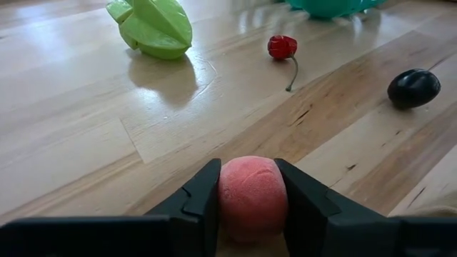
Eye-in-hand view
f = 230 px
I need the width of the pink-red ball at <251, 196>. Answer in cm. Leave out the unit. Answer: 2.4
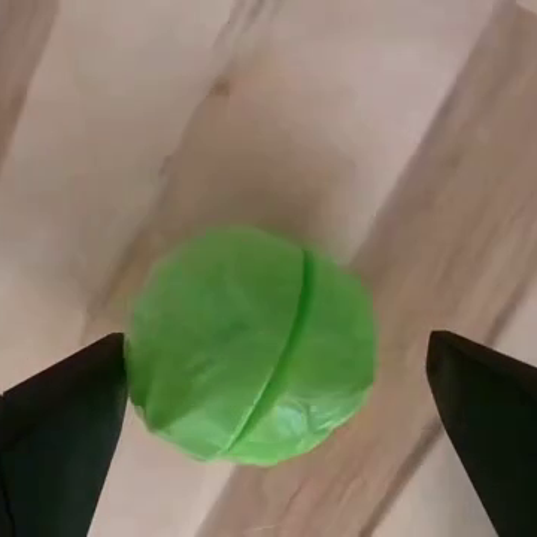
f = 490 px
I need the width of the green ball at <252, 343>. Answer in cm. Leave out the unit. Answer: 5.2
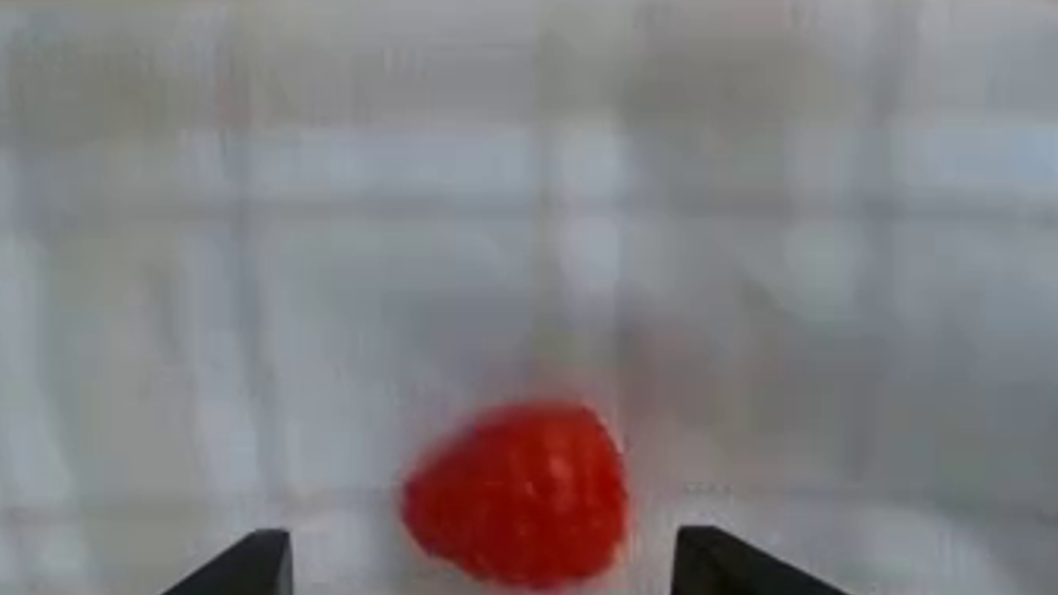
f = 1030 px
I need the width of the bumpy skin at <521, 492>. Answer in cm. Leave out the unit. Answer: 2.8
